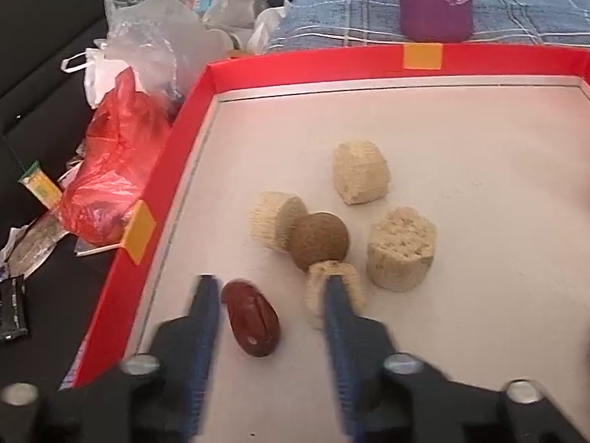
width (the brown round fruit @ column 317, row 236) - 2.2 centimeters
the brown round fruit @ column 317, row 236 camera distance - 14.3 centimeters
